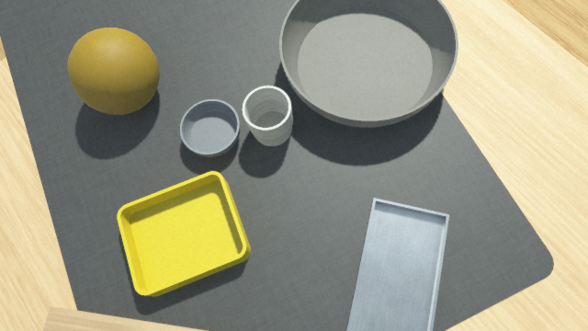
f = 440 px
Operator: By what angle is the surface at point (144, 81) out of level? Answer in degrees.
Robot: 77
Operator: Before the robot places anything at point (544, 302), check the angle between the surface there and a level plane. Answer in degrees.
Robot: 0
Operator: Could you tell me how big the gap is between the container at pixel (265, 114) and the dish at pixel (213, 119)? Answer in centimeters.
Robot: 0.7
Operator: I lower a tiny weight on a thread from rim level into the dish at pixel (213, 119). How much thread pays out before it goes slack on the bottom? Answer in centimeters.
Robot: 1.4
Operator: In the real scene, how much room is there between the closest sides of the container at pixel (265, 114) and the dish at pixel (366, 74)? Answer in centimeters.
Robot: 1.0
